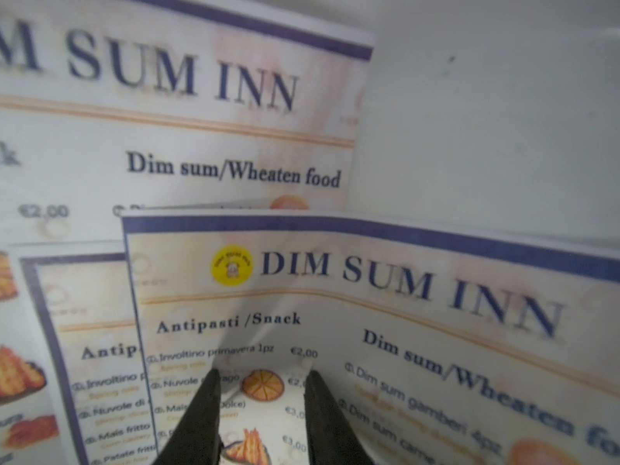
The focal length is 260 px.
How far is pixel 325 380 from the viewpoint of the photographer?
0.09m

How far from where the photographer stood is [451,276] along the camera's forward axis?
73 mm

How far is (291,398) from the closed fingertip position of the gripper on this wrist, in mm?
10

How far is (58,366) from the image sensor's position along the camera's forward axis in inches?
2.52

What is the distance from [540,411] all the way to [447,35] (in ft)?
0.28

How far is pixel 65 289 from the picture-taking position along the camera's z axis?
0.06 meters

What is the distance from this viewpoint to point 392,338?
0.08m

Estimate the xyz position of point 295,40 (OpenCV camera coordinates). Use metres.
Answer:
(-0.004, -0.043, 0.063)

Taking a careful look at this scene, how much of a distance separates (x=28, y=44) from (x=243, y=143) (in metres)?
0.05

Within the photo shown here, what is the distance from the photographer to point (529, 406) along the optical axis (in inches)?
2.80

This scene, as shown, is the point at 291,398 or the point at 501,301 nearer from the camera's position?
the point at 501,301

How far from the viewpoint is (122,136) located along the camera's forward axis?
55 mm

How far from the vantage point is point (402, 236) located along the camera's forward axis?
0.08 metres

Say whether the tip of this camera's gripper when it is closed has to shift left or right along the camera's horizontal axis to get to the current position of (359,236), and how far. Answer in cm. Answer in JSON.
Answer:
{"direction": "right", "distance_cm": 2.8}

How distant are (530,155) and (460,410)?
0.06 meters

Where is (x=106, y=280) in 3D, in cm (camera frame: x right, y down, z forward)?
(-5.5, 1.2, 6.3)

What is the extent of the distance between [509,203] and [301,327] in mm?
66

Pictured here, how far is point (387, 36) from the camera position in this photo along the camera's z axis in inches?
2.72

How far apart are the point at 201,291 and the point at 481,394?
0.263 feet

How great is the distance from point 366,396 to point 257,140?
3.15 inches

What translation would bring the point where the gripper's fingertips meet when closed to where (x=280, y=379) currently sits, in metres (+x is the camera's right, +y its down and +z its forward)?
(0.002, 0.000, 0.002)

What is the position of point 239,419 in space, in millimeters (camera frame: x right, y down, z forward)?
(-28, 67, 96)

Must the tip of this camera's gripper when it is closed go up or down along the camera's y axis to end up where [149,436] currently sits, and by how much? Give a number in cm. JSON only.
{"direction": "down", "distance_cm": 1.7}

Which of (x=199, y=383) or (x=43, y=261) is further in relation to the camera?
(x=199, y=383)

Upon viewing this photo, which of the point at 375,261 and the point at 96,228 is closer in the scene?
the point at 96,228
